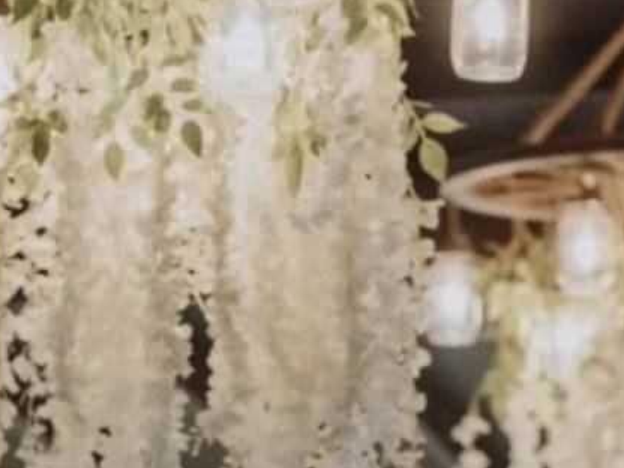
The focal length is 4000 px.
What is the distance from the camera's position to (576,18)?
36.9ft

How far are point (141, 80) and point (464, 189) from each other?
3557 mm

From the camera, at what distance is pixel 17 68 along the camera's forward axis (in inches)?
213

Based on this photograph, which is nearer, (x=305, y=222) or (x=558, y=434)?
(x=305, y=222)

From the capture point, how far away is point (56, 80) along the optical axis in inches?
211

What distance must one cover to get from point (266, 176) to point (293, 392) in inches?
11.9

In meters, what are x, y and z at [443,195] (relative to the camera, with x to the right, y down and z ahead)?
(0.31, -0.09, 9.31)

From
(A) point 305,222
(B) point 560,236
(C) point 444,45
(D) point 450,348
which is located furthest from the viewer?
(D) point 450,348

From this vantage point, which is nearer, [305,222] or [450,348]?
[305,222]

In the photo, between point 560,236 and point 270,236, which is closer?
point 270,236

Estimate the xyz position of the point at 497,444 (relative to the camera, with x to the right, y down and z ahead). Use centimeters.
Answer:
(65, 74, 1407)

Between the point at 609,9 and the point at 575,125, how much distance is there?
20.1 inches

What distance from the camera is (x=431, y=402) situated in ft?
44.7

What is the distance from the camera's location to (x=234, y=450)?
5.45m

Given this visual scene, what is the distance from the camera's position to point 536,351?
950cm

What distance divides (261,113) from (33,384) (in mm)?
571

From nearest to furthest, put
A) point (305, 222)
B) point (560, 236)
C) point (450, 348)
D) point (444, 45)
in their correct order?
1. point (305, 222)
2. point (560, 236)
3. point (444, 45)
4. point (450, 348)

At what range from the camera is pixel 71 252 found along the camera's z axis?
5.41 metres

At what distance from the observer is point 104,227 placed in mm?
5394

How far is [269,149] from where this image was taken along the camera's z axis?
17.5ft

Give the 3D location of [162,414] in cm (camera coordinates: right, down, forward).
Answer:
(-20, 25, 546)

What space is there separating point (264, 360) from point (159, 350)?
143 millimetres

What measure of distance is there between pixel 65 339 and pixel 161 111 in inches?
14.3
